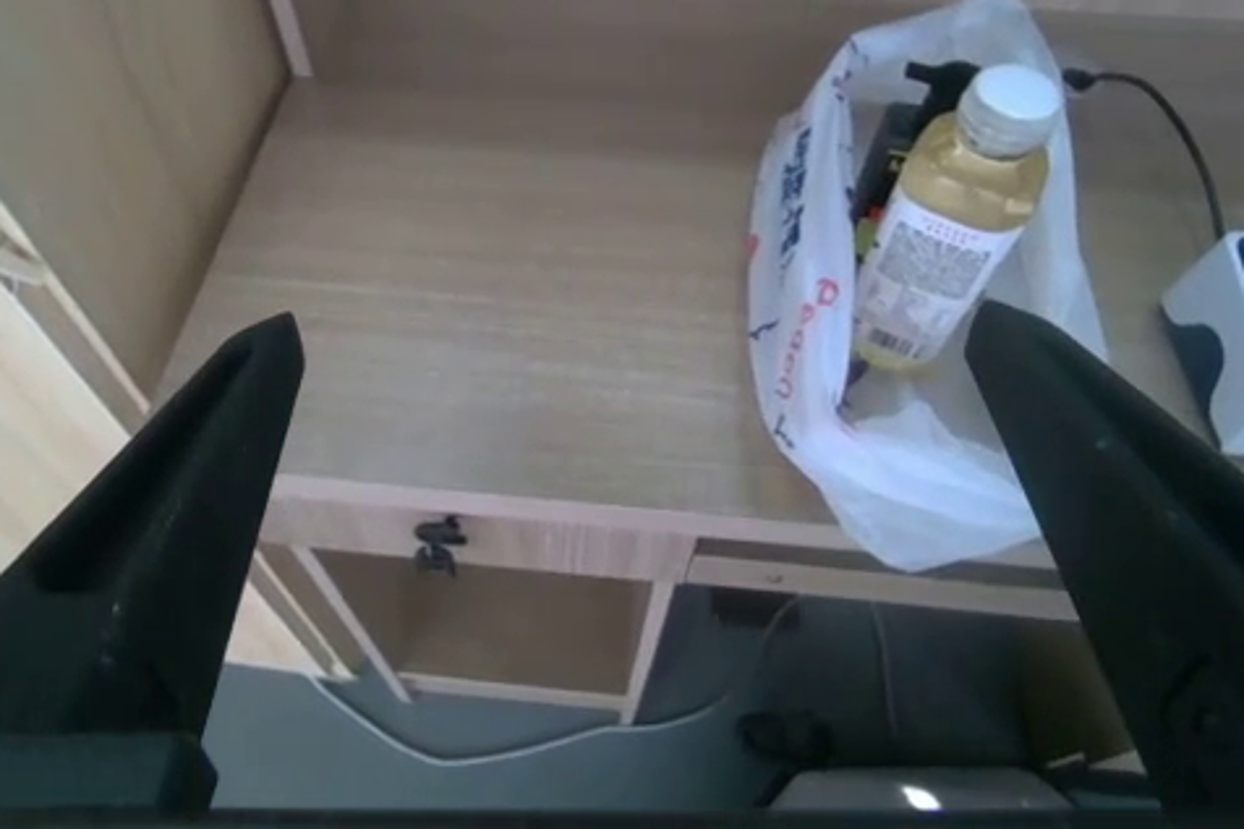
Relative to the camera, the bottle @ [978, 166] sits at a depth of 0.39 metres.
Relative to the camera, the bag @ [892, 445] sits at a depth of 0.37 metres.
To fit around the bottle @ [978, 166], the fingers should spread 0.06 metres.
